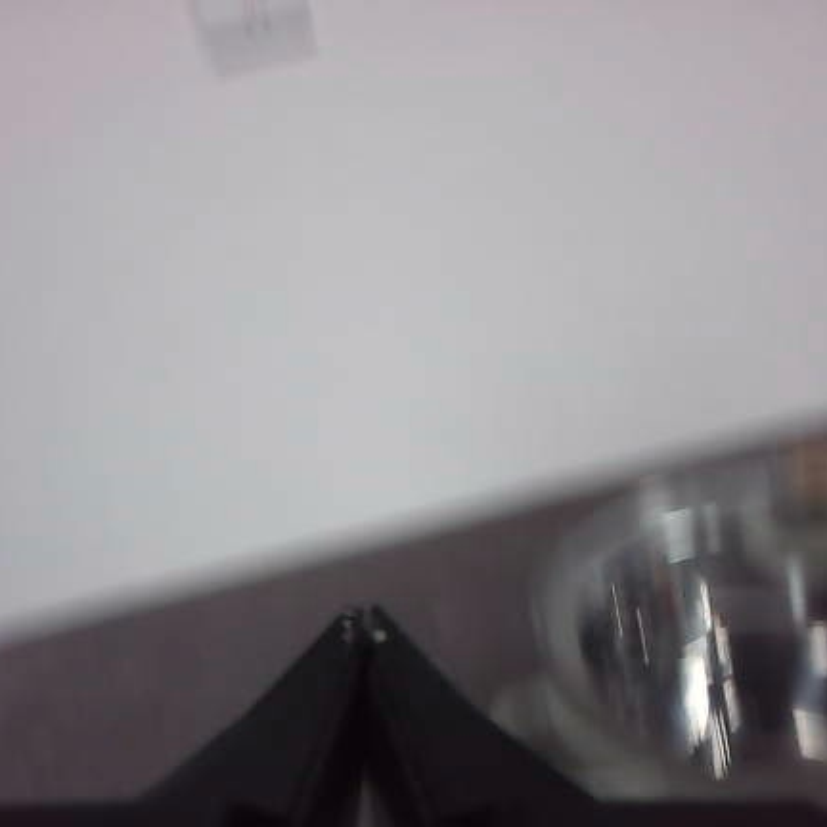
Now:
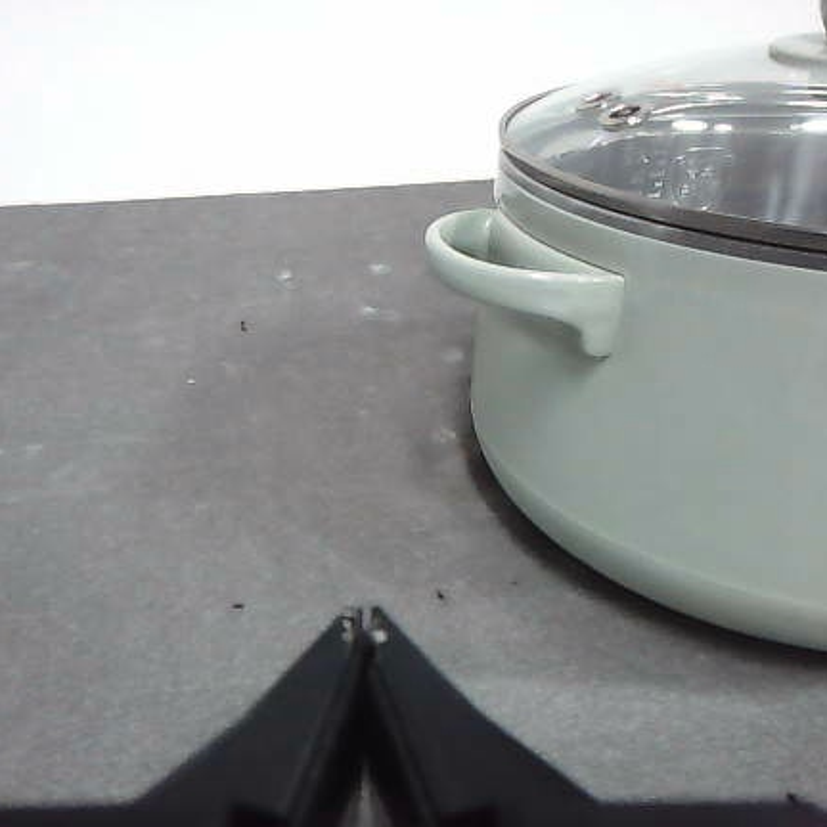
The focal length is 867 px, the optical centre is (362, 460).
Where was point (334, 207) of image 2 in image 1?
[390, 554]
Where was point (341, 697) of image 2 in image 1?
on the gripper
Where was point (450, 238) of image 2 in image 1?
hidden
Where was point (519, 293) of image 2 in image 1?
hidden
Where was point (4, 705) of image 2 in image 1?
out of view
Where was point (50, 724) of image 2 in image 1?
out of view
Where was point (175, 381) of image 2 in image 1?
hidden
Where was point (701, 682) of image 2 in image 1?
out of view
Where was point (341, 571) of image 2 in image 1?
out of view
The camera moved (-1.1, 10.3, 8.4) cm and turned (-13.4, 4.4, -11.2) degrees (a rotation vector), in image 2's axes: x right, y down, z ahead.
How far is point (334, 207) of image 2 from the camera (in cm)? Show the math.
Match in image 1: (390, 554)
Lens distortion: small
With the camera's turn undone = (390, 554) rotated by (13.4, -4.4, 11.2) degrees = (325, 349)
Shift in y = 349 − 207 = 142 px
Pixels from centre = 349 − 460 = -111 px
Depth = (focal length × move down − pixels from centre × move ahead) / shift = (867 × 10.3 − (-111) × 8.4) / 142 = (8930.1 − (-932.4)) / 142 = 9862.5 / 142 = 69.5 cm
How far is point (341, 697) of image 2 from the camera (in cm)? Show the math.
Match in image 1: it moves with the camera, so can't triangulate
Depth by eye ≈ 10.2 cm
